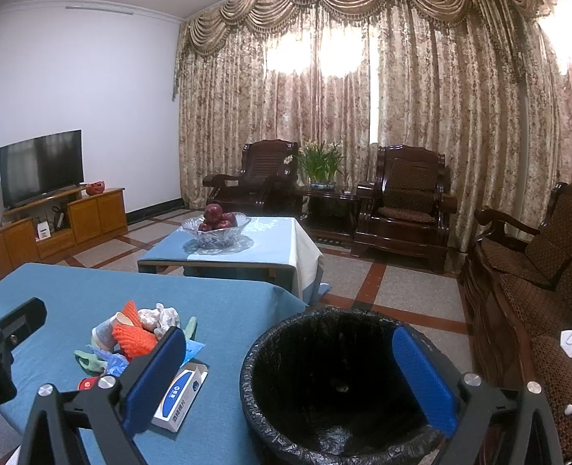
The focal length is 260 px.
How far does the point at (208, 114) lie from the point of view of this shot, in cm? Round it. 346 cm or so.
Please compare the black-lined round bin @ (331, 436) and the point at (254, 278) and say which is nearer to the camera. The black-lined round bin @ (331, 436) is the nearer one.
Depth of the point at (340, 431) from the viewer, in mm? It's 423 mm away.
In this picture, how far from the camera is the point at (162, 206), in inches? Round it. That's 149 in.
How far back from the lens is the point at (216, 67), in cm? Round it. 317 cm from the camera.
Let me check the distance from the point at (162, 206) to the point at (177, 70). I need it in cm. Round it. My estimate is 237 cm.
